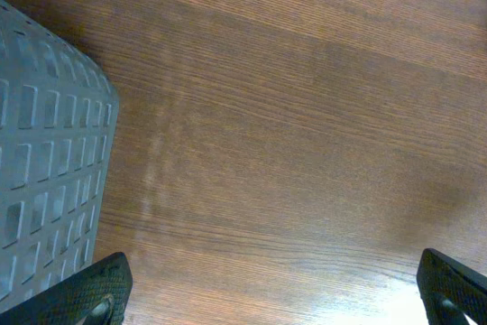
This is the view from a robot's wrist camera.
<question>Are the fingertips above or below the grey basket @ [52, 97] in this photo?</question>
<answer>below</answer>
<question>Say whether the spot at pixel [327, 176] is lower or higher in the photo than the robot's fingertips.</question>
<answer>higher</answer>
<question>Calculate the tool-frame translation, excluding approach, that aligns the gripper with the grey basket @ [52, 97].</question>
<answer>156 millimetres to the left and 24 millimetres up</answer>
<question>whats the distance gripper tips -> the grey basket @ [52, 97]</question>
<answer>204 millimetres</answer>
